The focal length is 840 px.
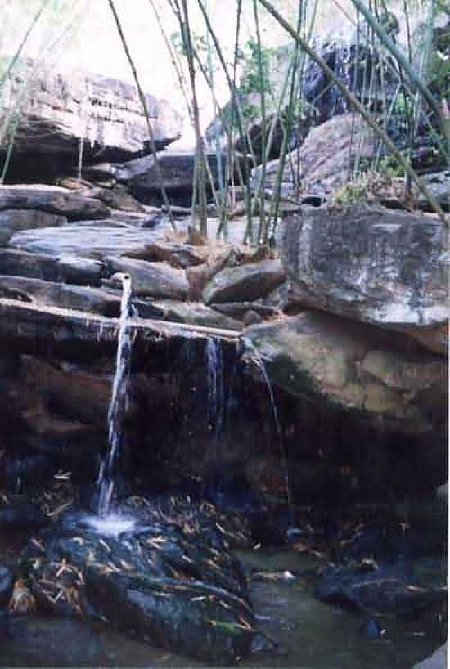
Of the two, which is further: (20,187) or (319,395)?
(20,187)

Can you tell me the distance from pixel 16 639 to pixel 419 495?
5.83 ft

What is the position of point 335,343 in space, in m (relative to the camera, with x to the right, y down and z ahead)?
(0.41, 0.04, 3.18)

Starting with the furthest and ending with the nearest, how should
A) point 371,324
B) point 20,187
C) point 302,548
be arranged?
point 20,187 > point 302,548 > point 371,324

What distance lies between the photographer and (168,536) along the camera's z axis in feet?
10.4

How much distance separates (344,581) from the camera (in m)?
3.09

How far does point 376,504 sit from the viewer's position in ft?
12.2

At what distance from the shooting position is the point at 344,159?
281 inches

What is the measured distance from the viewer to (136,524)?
345 cm

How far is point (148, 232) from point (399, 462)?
8.96 feet

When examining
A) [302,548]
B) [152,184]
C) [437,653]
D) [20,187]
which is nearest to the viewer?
[437,653]

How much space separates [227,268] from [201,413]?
869mm

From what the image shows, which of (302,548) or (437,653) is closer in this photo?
(437,653)

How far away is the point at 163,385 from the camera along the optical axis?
157 inches

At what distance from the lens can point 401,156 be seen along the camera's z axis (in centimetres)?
264

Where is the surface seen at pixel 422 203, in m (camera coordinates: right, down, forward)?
(1.03, -0.69, 4.41)

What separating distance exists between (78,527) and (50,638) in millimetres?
656

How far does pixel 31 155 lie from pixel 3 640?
20.2 ft

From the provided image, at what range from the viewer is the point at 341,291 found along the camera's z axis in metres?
2.93

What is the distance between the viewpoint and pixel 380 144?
5699 millimetres

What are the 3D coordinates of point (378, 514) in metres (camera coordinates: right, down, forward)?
(0.67, 0.79, 3.70)

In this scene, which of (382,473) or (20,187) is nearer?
(382,473)

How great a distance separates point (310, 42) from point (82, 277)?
2065 mm
